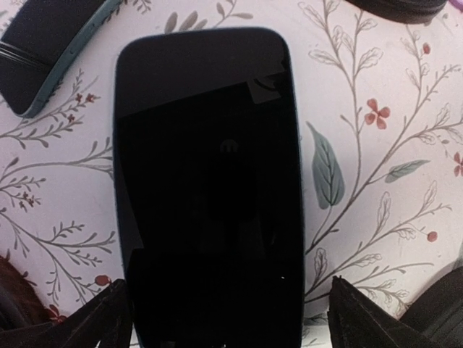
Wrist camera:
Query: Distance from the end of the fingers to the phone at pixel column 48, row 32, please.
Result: The phone at pixel column 48, row 32 is 6.1 inches away.
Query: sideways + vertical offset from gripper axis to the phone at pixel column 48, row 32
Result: You'd move 3.7 inches left and 4.4 inches up.
